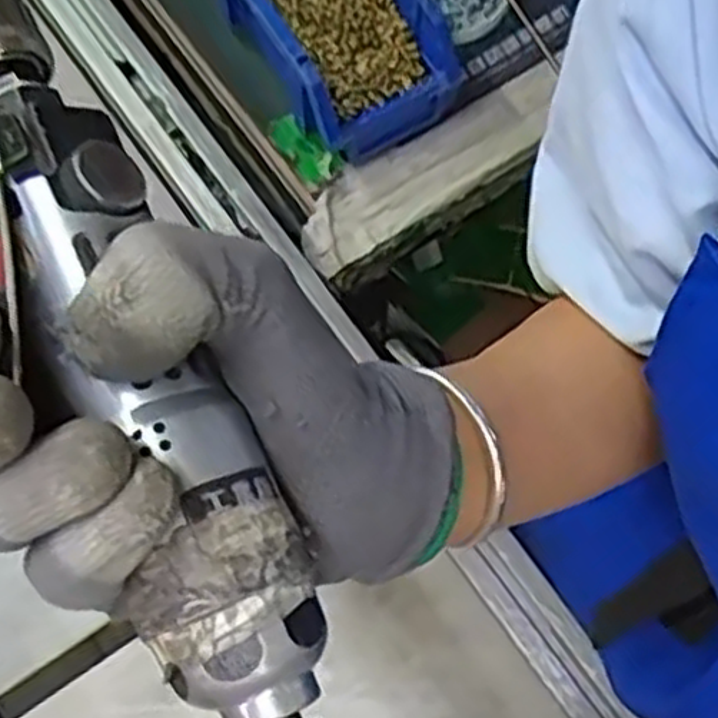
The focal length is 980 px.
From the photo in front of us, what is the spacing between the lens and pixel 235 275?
224mm

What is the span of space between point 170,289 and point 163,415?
1.10 inches

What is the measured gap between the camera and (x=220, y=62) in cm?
79.1

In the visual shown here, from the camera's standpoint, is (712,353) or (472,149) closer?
(712,353)

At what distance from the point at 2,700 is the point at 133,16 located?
1.552ft

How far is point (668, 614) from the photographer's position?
1.402 feet

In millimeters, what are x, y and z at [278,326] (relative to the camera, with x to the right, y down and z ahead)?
(-18, -7, 233)

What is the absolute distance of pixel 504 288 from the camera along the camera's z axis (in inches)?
41.84

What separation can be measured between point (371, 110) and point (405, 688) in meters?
0.359

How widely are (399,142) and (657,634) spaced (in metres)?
0.364

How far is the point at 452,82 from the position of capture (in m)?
0.655

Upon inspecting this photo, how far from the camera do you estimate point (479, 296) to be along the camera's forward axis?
1058 mm

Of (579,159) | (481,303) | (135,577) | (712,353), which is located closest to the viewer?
(135,577)

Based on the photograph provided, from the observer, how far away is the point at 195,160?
697mm

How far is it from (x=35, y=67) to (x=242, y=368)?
0.090m

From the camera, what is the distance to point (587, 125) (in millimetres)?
335

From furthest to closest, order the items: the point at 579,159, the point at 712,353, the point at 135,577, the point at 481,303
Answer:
the point at 481,303, the point at 579,159, the point at 712,353, the point at 135,577

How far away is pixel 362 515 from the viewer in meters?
0.262

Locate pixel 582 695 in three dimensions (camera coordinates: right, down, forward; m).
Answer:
(0.137, 0.206, 0.568)

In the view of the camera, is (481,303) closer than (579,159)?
No

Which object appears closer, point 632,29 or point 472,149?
point 632,29

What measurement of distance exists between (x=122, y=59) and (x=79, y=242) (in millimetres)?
523

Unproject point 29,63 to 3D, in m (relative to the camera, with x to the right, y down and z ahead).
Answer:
(-0.079, -0.069, 0.254)
